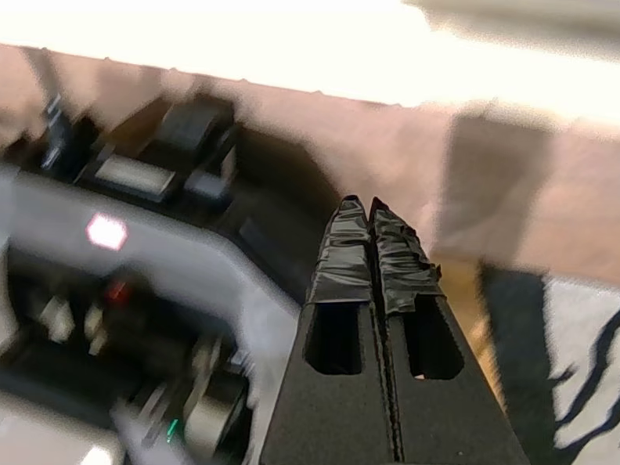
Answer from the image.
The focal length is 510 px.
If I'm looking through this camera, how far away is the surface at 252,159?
Roughly 0.666m
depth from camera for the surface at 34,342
Roughly 0.505m
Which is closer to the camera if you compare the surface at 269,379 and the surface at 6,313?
The surface at 269,379
